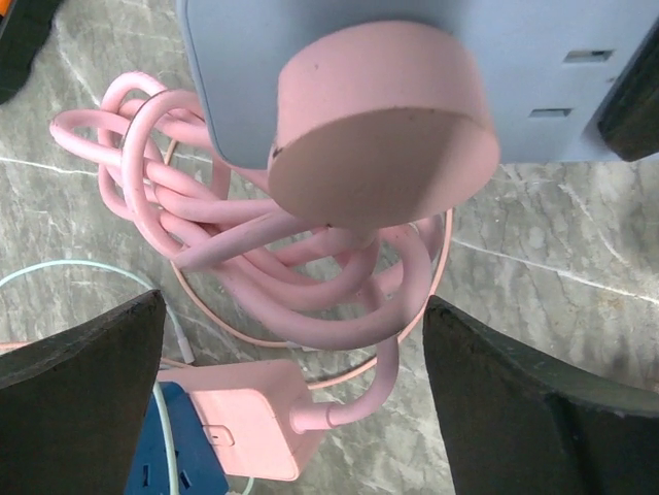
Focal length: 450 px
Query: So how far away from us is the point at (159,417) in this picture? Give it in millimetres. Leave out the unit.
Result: 175
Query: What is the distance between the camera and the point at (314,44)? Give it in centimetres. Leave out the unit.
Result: 6.2
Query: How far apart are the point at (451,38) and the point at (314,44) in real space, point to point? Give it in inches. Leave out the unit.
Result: 0.8
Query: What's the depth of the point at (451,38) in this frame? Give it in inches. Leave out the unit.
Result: 2.5
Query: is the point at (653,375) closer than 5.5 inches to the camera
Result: No.
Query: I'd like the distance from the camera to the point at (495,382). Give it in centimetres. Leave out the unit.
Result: 9.0
